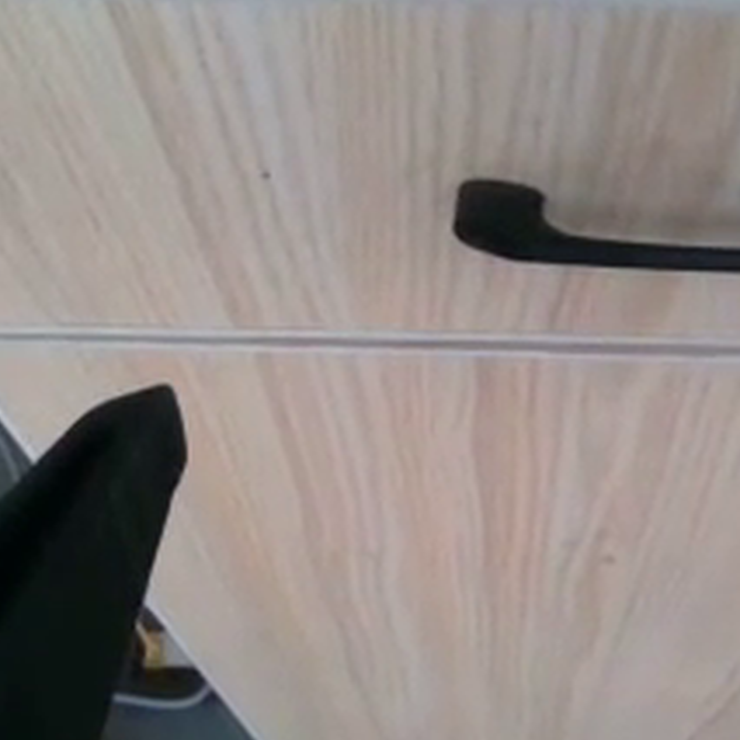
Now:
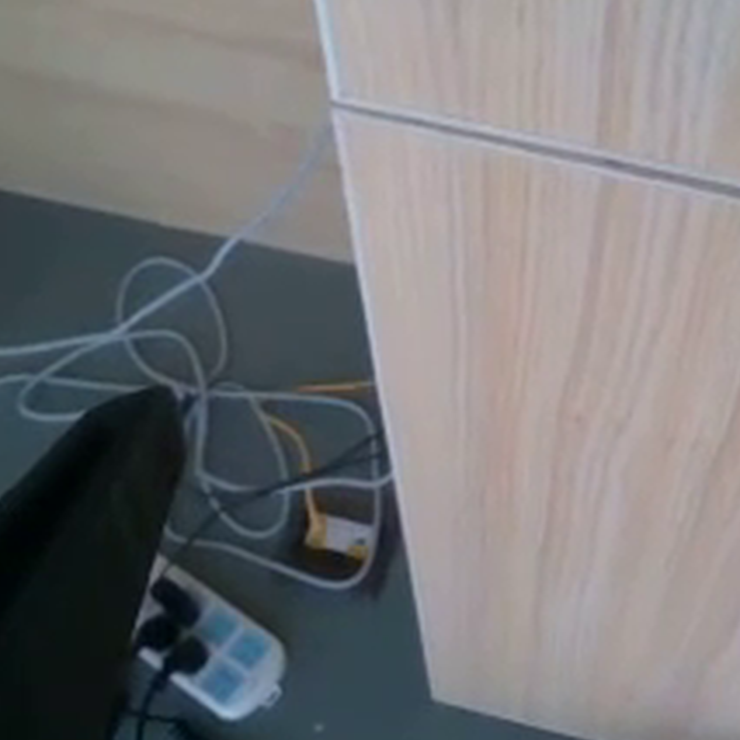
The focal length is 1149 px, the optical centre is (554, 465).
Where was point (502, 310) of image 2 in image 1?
[208, 482]
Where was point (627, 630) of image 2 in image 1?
[466, 716]
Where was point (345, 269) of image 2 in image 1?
hidden
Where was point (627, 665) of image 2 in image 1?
out of view
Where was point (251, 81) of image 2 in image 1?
out of view
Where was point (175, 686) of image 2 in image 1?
out of view
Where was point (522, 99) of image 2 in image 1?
[136, 297]
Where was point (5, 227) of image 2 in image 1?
out of view
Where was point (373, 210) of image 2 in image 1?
[29, 418]
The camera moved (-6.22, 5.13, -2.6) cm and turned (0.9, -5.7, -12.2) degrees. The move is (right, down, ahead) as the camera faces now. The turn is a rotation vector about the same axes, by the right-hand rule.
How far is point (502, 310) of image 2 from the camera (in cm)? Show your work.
In image 1: (208, 482)
Lens distortion: small
Corrected for the turn = (208, 482) rotated by (-0.9, 5.7, 12.2) degrees = (331, 440)
Parallax in x = 331 - 502 = -171 px
Pixels from centre = 331 - 554 = -223 px
Depth = (focal length * move right - pixels from centre * move ahead) / parallax = (1149 * (-6.22) - (-223) * (-2.6)) / (-171) = (-7146.78 - 579.8) / (-171) = -7726.58 / (-171) = 45.2 cm
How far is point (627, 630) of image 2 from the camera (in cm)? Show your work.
In image 1: (466, 716)
Lens distortion: small
Corrected for the turn = (466, 716) rotated by (-0.9, 5.7, 12.2) degrees = (527, 721)
Parallax in x = 527 - 627 = -100 px
Pixels from centre = 527 - 554 = -27 px
Depth = (focal length * move right - pixels from centre * move ahead) / parallax = (1149 * (-6.22) - (-27) * (-2.6)) / (-100) = (-7146.78 - 70.2) / (-100) = -7216.98 / (-100) = 72.2 cm
